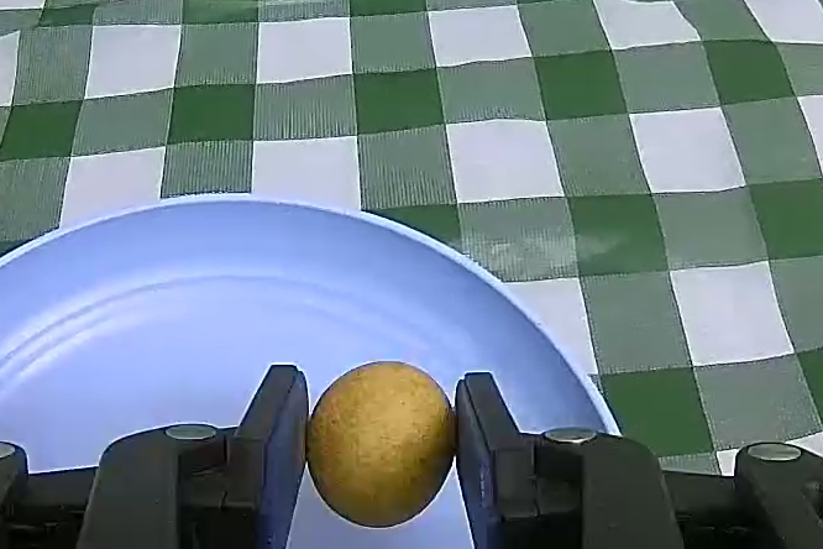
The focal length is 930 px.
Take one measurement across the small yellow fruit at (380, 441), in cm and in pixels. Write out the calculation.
Actual span ≈ 2.5 cm
Opposite edges: (377, 362), (385, 526)
Apparent span = √((385 − 377)² + (526 − 362)²) = 164 px
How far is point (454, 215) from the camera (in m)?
0.28
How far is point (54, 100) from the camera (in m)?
0.32
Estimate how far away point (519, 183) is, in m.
0.28
